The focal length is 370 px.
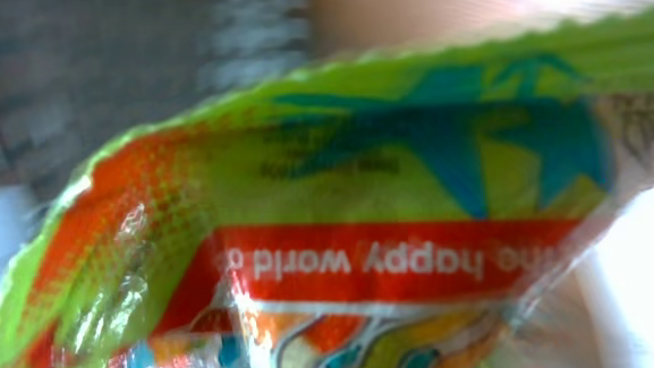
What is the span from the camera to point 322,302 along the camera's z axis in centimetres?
4.2

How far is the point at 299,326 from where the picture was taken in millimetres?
43

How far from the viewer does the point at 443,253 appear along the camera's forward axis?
0.042 meters

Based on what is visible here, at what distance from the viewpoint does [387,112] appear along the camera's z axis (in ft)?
0.150

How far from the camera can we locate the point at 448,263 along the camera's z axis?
42 millimetres

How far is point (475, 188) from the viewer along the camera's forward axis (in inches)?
1.69

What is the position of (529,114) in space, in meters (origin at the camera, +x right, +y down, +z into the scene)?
(0.025, -0.008, 0.045)

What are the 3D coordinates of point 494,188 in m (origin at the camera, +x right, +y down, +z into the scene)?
(0.020, 0.001, 0.043)

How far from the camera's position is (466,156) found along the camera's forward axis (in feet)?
0.144

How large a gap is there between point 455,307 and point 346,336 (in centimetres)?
1.3

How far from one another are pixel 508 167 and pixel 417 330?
22 mm

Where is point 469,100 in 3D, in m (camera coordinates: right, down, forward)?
(0.018, -0.010, 0.045)

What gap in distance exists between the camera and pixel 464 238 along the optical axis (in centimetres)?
4.2

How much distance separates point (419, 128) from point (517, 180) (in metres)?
0.013

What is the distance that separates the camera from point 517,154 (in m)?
0.044
